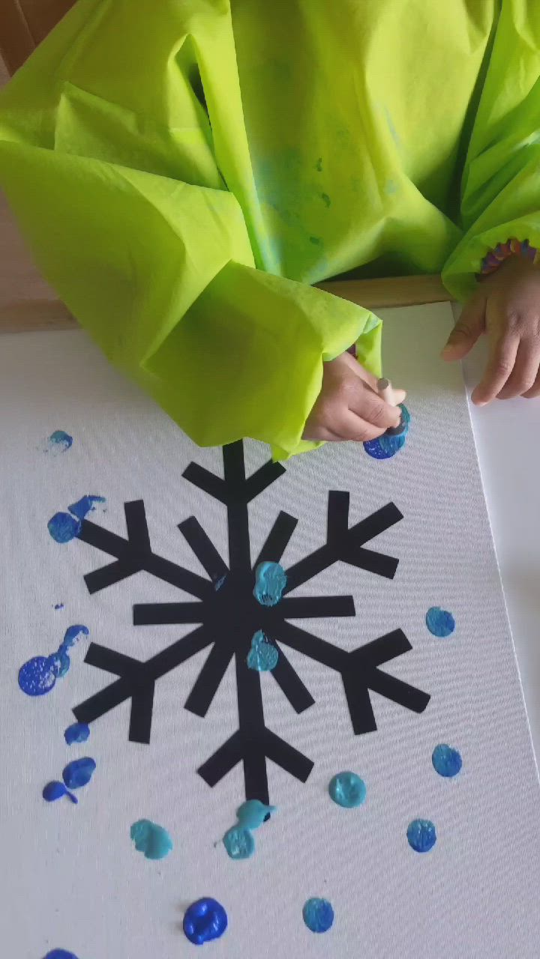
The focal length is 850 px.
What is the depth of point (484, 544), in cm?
54.1
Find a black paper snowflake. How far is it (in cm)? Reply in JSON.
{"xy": [243, 620], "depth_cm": 53.4}
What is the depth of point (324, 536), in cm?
54.9
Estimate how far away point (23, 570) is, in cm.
54.7
